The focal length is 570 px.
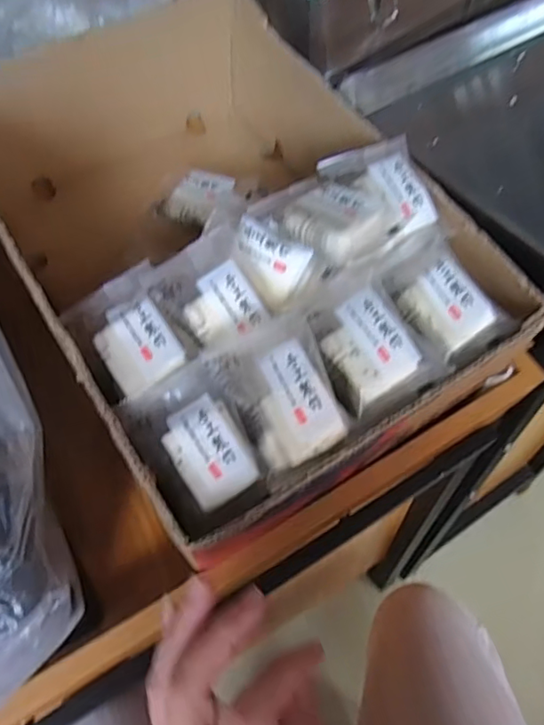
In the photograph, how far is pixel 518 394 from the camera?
477 mm

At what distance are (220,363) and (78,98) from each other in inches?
14.15

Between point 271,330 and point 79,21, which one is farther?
point 79,21

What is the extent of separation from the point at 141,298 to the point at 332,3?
0.41 metres

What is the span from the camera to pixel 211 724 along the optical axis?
0.25 meters

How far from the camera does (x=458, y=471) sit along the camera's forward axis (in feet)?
2.03

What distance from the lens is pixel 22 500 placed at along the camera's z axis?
0.916 ft

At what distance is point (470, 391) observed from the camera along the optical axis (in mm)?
450

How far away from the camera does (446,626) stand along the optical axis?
22.42 inches

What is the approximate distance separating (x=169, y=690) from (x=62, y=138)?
501 millimetres

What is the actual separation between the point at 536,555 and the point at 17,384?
1097mm

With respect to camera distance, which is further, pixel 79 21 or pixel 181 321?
pixel 79 21

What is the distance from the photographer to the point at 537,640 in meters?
1.10

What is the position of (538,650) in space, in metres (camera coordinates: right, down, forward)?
(0.509, 0.552, 1.092)

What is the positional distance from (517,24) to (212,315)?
0.65m

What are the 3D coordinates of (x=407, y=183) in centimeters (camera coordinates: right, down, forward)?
(9.9, -13.1, 41.7)

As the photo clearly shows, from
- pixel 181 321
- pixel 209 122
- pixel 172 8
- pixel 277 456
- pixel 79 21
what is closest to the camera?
pixel 277 456

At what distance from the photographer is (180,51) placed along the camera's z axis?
57.3 centimetres

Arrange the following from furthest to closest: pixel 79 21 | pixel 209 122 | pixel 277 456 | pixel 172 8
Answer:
1. pixel 209 122
2. pixel 172 8
3. pixel 79 21
4. pixel 277 456

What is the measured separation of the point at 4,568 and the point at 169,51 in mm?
511

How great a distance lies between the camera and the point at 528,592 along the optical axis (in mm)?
1114

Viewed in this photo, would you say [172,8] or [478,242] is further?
[172,8]

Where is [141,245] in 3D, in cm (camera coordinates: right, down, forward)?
(-12.2, -10.9, 53.5)
